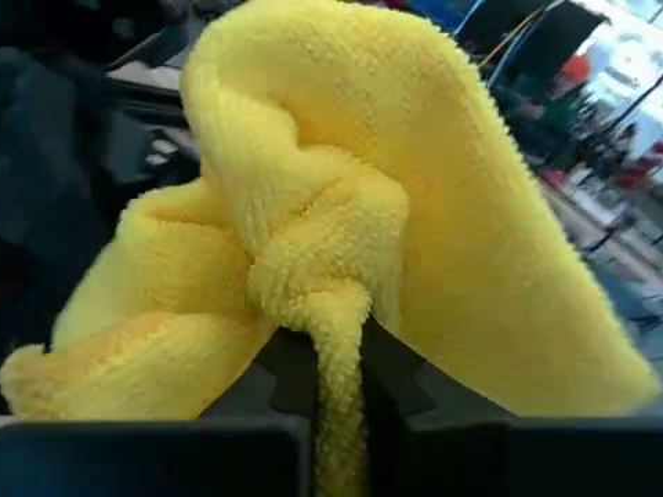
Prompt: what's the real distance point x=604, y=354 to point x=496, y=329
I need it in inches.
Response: 0.9 in

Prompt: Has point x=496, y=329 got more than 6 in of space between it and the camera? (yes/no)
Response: no

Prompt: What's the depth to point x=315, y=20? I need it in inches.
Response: 3.8 in

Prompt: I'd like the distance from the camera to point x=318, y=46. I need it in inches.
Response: 3.8 in

